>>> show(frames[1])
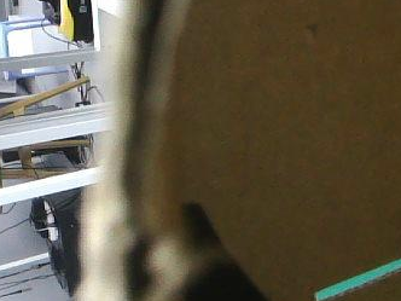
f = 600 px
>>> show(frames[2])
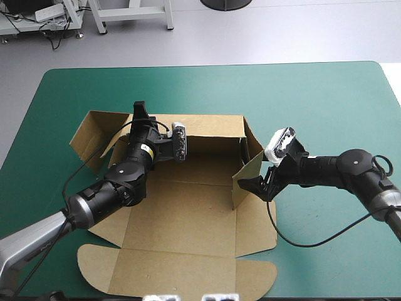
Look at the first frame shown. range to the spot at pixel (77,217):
2.33m
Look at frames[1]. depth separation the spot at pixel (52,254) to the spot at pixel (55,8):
1.16m
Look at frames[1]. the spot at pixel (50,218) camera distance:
2.35m
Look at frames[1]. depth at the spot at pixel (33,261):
2.57m
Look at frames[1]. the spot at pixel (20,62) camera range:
3.30m
